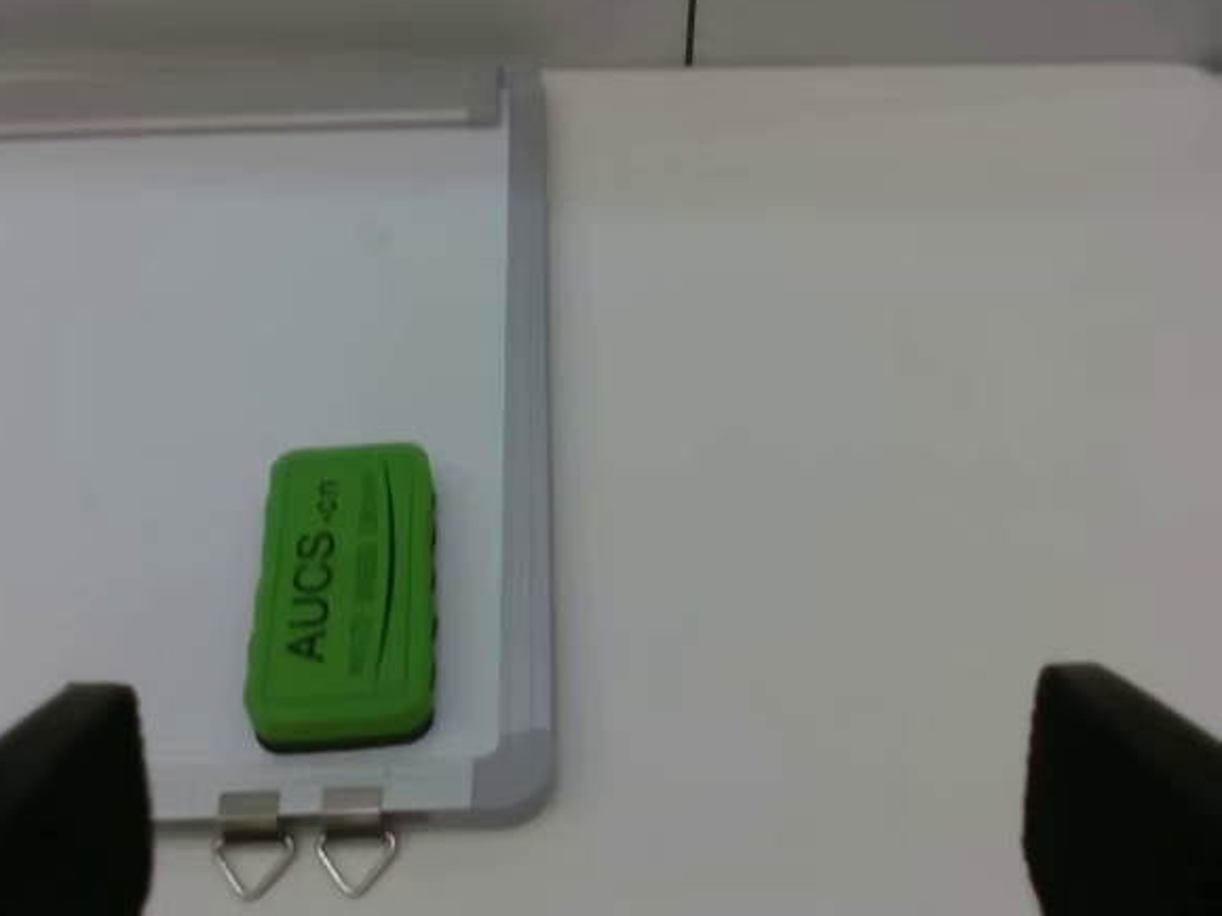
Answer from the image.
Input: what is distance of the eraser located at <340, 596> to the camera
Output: roughly 41.6 centimetres
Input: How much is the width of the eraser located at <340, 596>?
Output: roughly 5.8 centimetres
